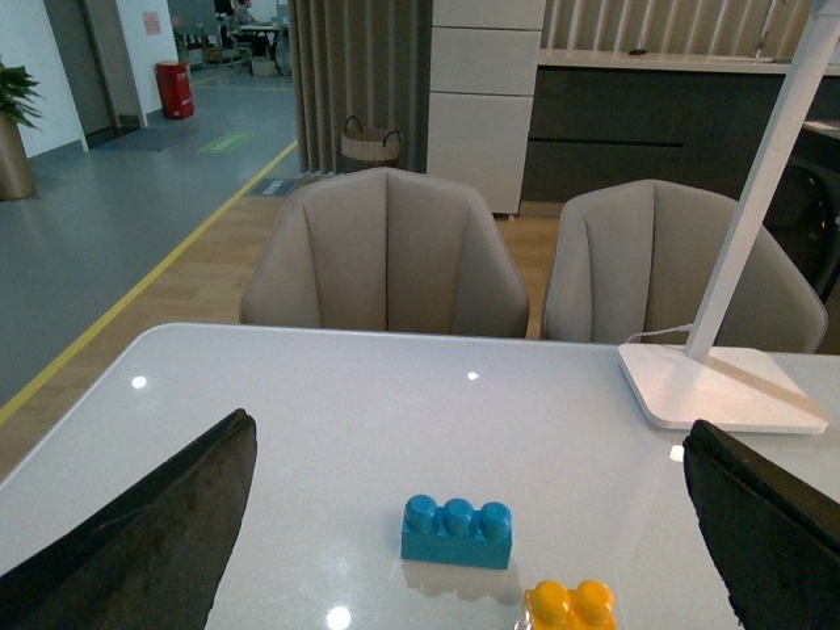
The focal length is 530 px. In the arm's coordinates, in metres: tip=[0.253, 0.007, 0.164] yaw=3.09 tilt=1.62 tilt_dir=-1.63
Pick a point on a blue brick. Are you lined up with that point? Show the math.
Blue brick: at (450, 534)
Going straight down, the gripper lands: below the image
Offset right in the image ~ 0.027 m
Offset up in the image ~ 0.232 m
Image right, in the arm's axes = (cos(yaw), sin(yaw)) = (cos(3.09), sin(3.09)) = (-0.999, 0.052)
Image up, in the arm's axes = (-sin(yaw), cos(yaw)) = (-0.052, -0.999)
Move = offset right * image right + offset up * image up = 0.027 * (-0.999, 0.052) + 0.232 * (-0.052, -0.999) = (-0.039, -0.230) m
Goal = tip + move = (0.253, 0.007) + (-0.039, -0.230) = (0.214, -0.223) m
Length of the move = sqrt((-0.039)**2 + (-0.230)**2) = 0.233 m
Lined up (within 0.02 m)? 0.233 >= 0.02, so no
